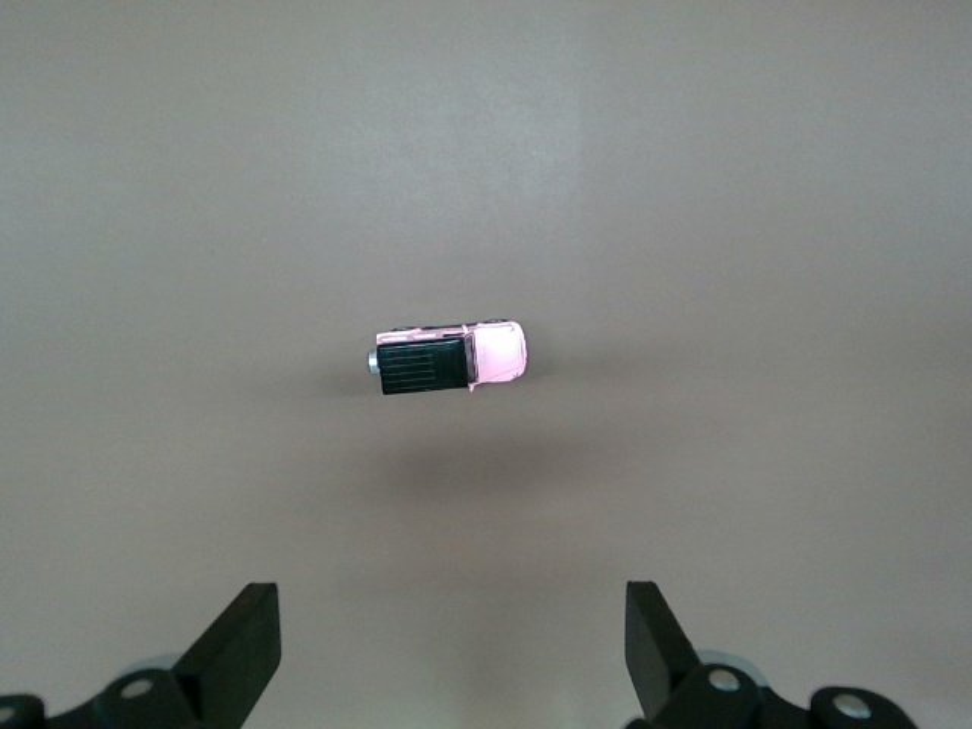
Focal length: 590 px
Query: What is the separation between the fingertips and the toy at (453, 356)?
(A) 2.6 in (B) 12.4 in (C) 1.2 in (D) 5.7 in
Result: B
